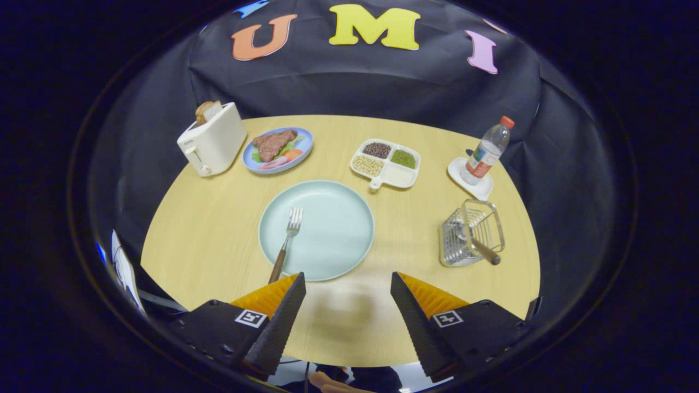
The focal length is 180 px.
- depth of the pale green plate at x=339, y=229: 31 centimeters
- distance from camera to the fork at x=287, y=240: 28 centimeters
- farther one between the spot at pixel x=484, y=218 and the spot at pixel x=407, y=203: the spot at pixel x=407, y=203
